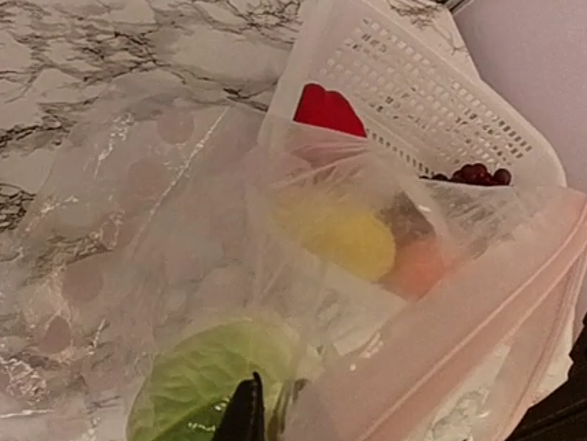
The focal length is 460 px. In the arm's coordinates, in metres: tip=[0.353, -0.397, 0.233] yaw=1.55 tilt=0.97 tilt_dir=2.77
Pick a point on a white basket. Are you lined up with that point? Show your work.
White basket: at (422, 108)
Going straight down, the gripper lands at: (129, 375)
Offset right in the image: about 0.263 m
Offset up in the image: about 0.255 m
Image right, in the arm's axes = (cos(yaw), sin(yaw)) = (cos(1.55), sin(1.55)) = (0.021, 1.000)
Image up, in the arm's axes = (-sin(yaw), cos(yaw)) = (-1.000, 0.021)
Move = offset right * image right + offset up * image up = 0.263 * (0.021, 1.000) + 0.255 * (-1.000, 0.021) = (-0.249, 0.268) m
New position = tip + move = (0.353, -0.397) + (-0.249, 0.268) = (0.104, -0.129) m
Length of the move = sqrt((-0.249)^2 + 0.268^2) = 0.366 m
Lined up (within 0.02 m)? 0.366 >= 0.02, so no
